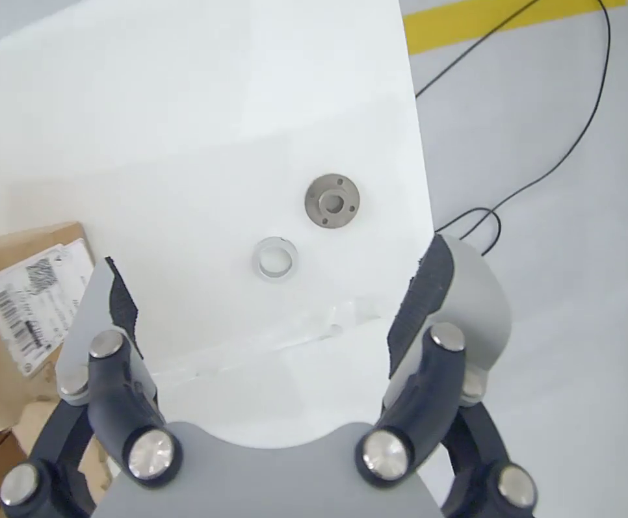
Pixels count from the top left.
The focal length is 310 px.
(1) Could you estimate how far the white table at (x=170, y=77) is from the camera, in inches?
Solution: It's roughly 10.4 inches from the lens.
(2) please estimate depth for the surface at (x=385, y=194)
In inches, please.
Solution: Estimated at 12.9 inches.
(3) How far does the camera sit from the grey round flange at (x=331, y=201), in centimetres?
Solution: Depth: 31.2 centimetres.
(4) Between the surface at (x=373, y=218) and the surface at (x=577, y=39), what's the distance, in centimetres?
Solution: I'd say 104.5 centimetres.
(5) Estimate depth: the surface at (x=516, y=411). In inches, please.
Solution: Depth: 47.6 inches.
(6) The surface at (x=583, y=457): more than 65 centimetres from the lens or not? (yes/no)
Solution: yes
